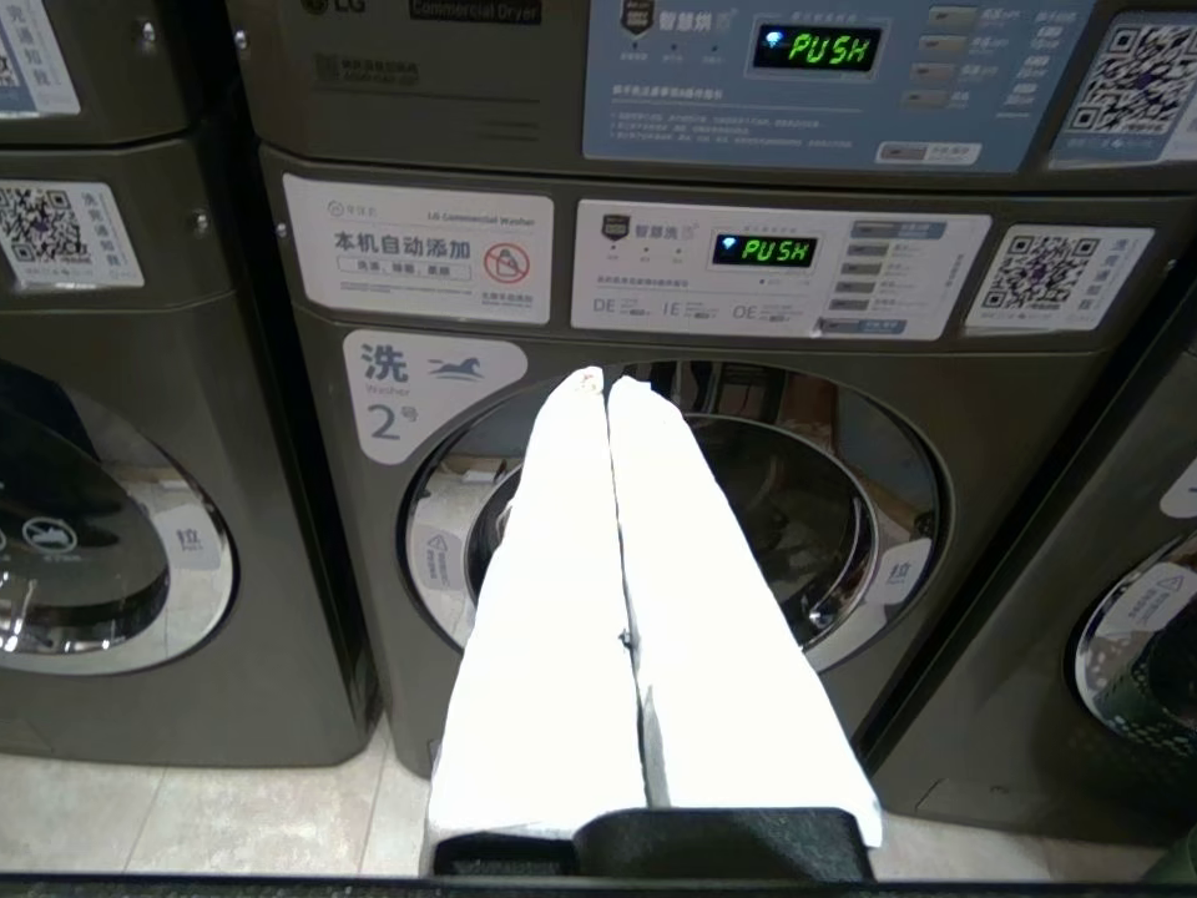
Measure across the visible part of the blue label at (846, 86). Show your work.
Physical span ≈ 28.1 cm
Opposite edges: (586, 86), (1056, 86)
Span in pixels = 1056 − 586 = 470 px
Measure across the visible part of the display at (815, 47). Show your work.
Physical span ≈ 7.1 cm
Opposite edges: (756, 45), (877, 50)
Span in pixels = √((877 − 756)² + (50 − 45)²) = 121 px
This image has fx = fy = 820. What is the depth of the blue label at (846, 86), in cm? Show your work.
Distance from the camera = focal length × physical span / span in pixels = 820 × 28.1 / 470 = 49.0 cm
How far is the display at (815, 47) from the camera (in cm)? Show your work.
Distance from the camera = focal length × physical span / span in pixels = 820 × 7.1 / 121 = 48.1 cm
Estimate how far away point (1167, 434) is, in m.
0.681
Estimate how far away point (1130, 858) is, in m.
1.198
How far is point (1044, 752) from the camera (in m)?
1.040
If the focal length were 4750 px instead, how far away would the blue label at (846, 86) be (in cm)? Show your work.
Distance from the camera = focal length × physical span / span in pixels = 4750 × 28.1 / 470 = 284.0 cm
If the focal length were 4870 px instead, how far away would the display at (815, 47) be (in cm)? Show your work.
Distance from the camera = focal length × physical span / span in pixels = 4870 × 7.1 / 121 = 285.8 cm
